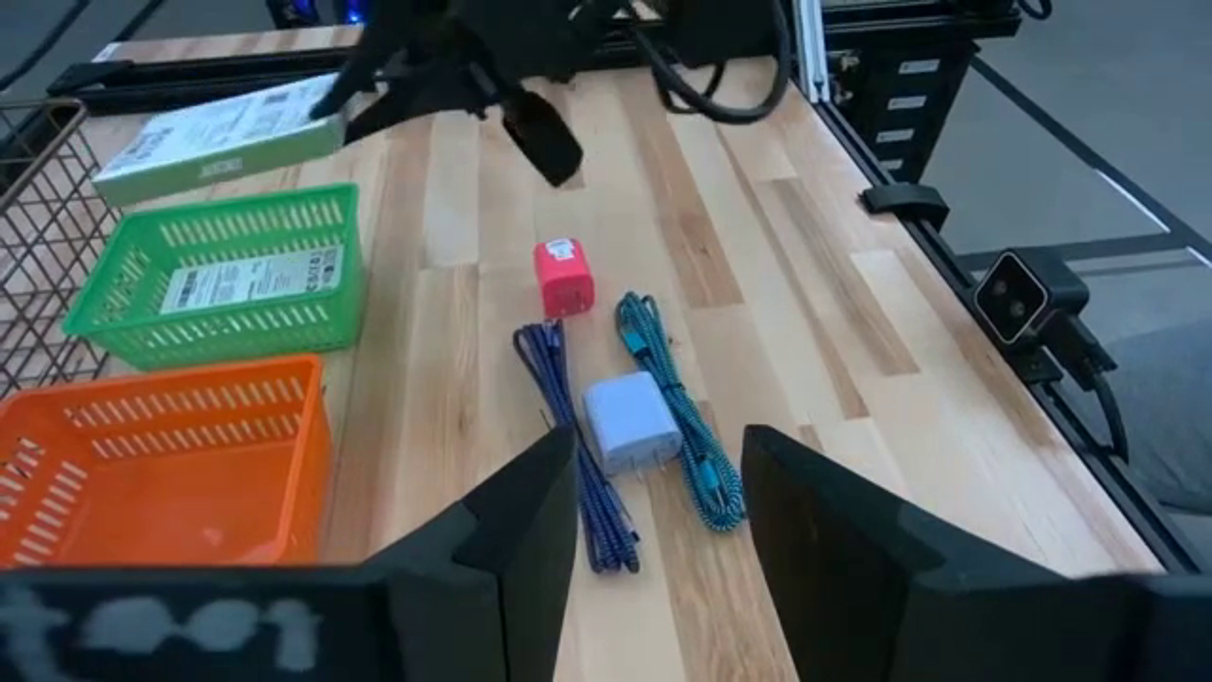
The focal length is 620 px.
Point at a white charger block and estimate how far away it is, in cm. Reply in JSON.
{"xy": [633, 425], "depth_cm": 31.7}
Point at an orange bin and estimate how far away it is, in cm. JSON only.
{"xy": [165, 465], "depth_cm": 33.2}
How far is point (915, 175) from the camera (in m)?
0.814
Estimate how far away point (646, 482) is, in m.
0.325
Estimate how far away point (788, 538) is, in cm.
8.5
